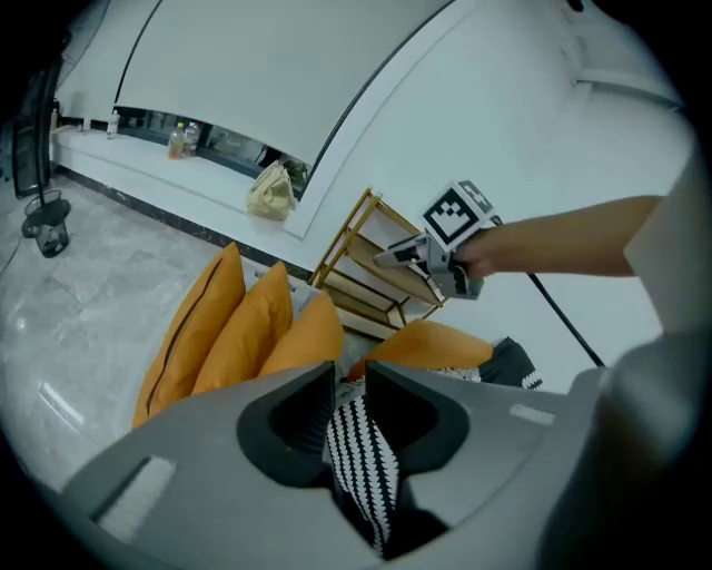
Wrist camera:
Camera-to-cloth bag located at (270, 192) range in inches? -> 24.3 inches from the camera.
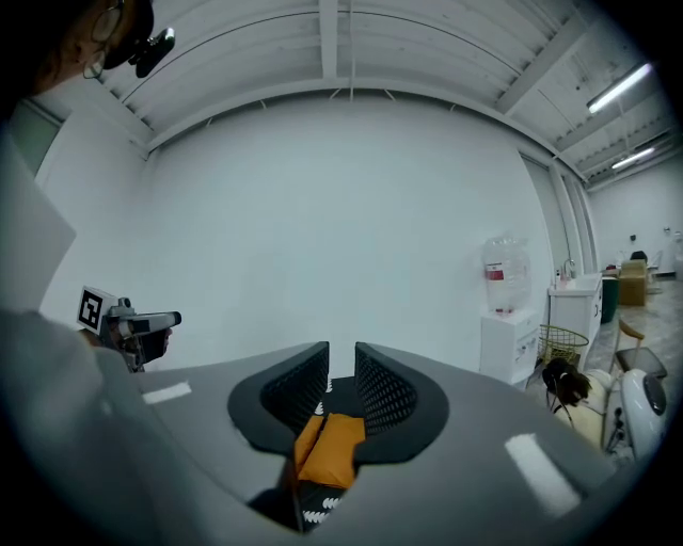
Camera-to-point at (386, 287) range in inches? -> 35.3 inches from the camera.
